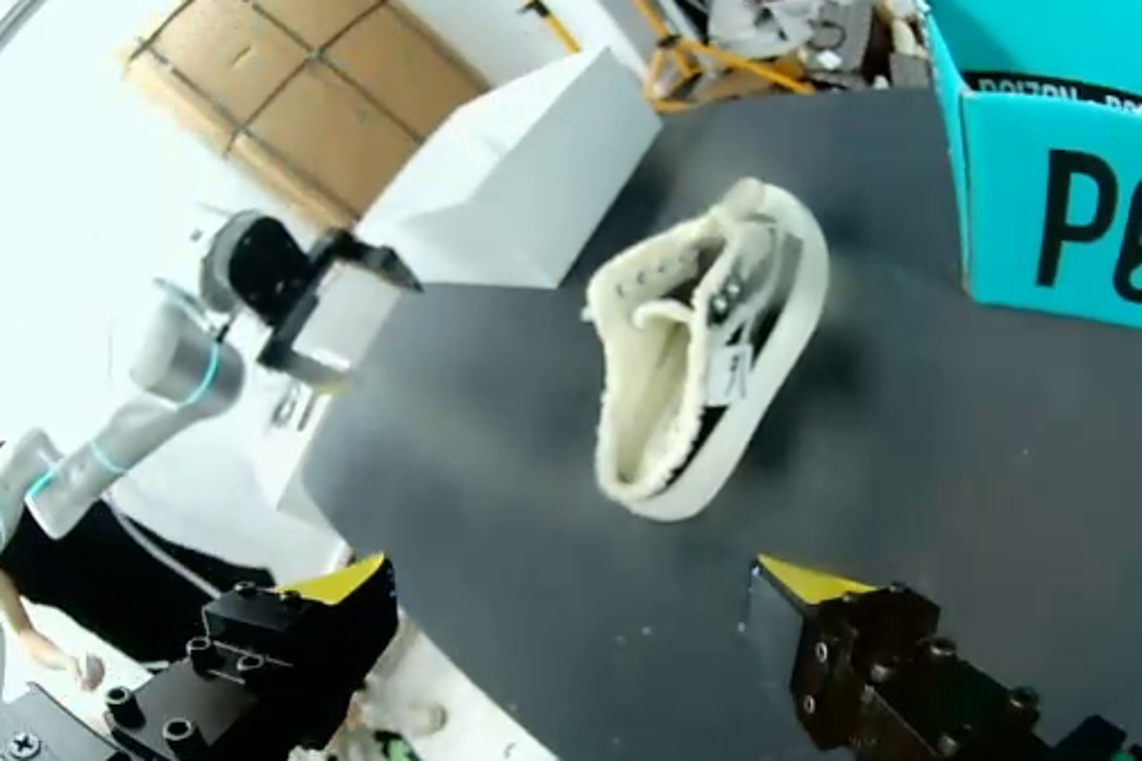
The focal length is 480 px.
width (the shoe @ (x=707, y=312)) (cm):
14
